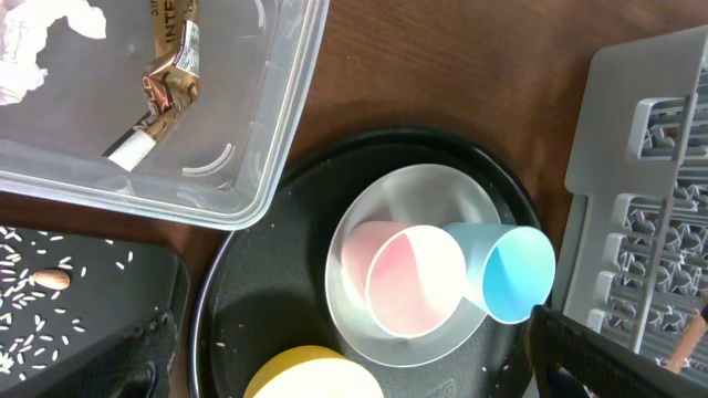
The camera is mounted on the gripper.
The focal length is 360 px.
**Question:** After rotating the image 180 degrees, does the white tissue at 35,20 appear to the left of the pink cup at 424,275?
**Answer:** no

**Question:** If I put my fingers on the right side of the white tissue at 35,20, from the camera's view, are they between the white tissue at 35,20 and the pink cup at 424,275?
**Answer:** yes

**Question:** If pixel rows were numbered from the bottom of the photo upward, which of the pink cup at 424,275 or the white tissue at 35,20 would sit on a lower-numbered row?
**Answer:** the pink cup

